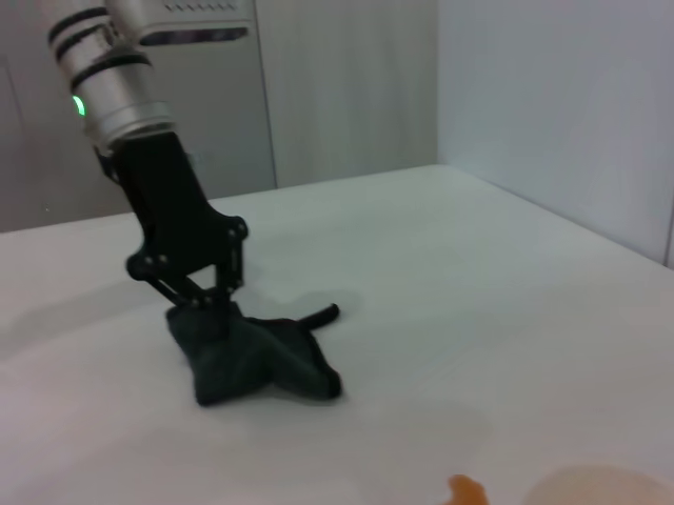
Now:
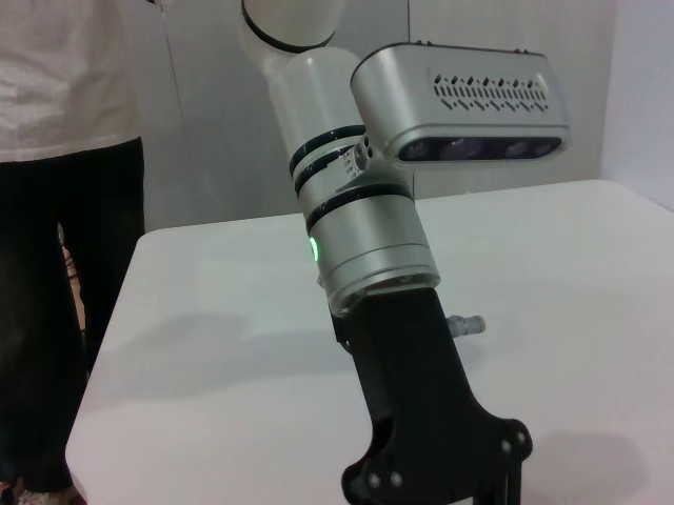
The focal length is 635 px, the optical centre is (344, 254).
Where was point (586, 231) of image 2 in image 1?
[423, 208]
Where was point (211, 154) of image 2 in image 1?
[56, 165]
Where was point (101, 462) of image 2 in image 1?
out of view
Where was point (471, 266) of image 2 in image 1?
[322, 244]
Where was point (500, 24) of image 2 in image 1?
[342, 28]
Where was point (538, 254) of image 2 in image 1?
[383, 229]
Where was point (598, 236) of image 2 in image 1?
[434, 210]
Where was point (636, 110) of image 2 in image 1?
[460, 99]
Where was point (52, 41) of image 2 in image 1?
out of view
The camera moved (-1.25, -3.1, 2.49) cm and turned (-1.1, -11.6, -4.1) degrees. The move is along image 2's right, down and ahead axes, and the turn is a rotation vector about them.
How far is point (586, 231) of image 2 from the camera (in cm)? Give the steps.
In image 1: (423, 208)
Lens distortion: small
Without the rotation = (423, 208) rotated by (1.1, 11.6, 4.1) degrees = (563, 204)
Disparity in y = 204 - 231 = -27 px
Pixels from centre = 204 - 254 = -50 px
Depth = (focal length * move down - pixels from centre * move ahead) / disparity = (635 * (-3.1) - (-50) * 2.49) / (-27) = (-1968.5 - (-124.5)) / (-27) = -1844 / (-27) = 68.3 cm
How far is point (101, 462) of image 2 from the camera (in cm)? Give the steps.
In image 1: out of view, so can't triangulate
Depth: about 40.2 cm
